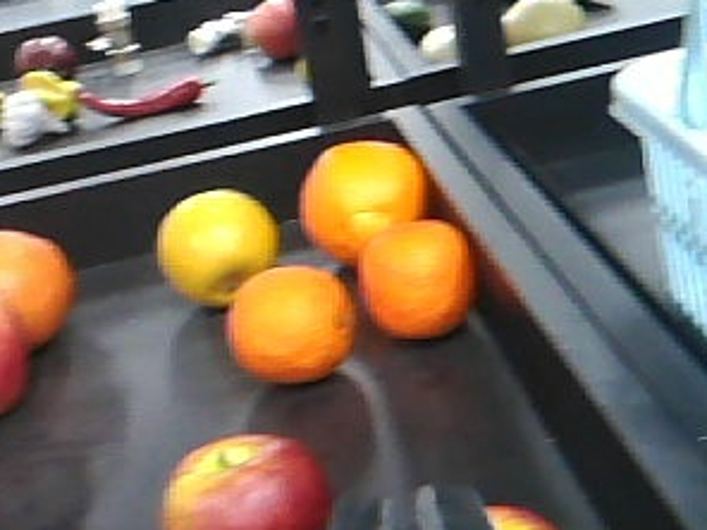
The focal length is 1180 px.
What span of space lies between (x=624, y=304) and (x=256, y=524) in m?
0.228

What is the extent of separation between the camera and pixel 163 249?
2.801ft

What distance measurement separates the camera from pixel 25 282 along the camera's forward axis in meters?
0.832

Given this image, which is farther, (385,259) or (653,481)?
(385,259)

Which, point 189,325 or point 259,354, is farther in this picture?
point 189,325

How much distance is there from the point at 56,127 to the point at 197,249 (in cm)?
64.8

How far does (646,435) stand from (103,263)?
628 millimetres

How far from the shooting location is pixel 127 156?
1.094 meters

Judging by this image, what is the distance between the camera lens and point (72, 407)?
777 mm

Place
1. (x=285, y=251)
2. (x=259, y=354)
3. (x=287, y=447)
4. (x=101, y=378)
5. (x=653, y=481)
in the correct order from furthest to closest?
(x=285, y=251), (x=101, y=378), (x=259, y=354), (x=287, y=447), (x=653, y=481)

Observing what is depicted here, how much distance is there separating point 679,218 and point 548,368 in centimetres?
12.0

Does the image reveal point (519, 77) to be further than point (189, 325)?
Yes

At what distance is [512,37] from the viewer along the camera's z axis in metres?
1.268

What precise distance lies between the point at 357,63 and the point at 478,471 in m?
0.503

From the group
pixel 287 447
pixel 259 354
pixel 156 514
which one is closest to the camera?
pixel 287 447

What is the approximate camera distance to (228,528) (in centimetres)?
49.5

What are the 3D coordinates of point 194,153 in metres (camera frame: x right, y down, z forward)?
(-0.148, -0.103, 1.105)

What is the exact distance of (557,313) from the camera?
0.610m

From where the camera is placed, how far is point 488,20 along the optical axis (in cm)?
100.7

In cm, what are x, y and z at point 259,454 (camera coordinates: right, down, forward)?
(-4.2, 8.4, 52.1)

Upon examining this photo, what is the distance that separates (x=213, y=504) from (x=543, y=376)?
20.5 centimetres

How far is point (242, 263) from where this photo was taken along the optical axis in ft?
2.756

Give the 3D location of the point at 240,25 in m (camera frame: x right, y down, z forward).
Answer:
(-0.161, -0.341, 1.685)
